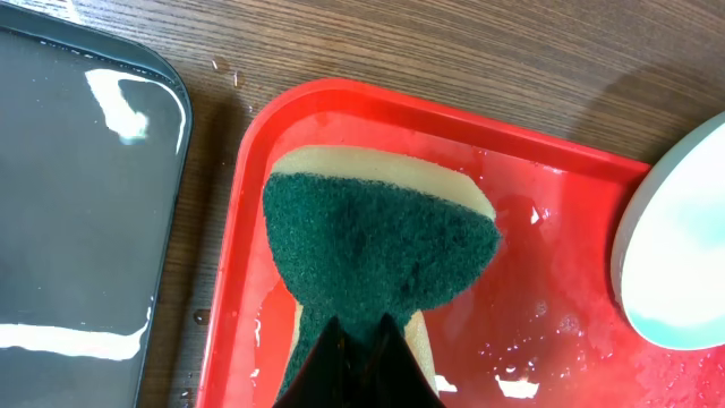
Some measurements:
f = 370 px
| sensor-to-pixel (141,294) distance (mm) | 186 |
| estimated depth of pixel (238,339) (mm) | 204 |
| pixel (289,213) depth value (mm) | 93 |
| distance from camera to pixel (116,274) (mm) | 181 |
